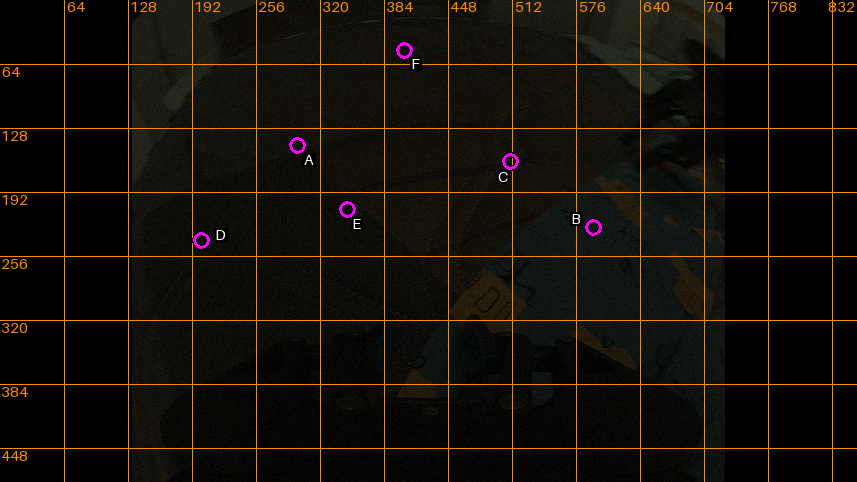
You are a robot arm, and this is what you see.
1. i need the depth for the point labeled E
roughly 21.0 cm
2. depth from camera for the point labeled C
roughly 26.0 cm
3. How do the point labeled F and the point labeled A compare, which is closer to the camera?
the point labeled A
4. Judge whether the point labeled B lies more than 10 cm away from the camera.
yes
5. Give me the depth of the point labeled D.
roughly 18.1 cm
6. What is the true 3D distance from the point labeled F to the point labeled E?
roughly 42.4 cm
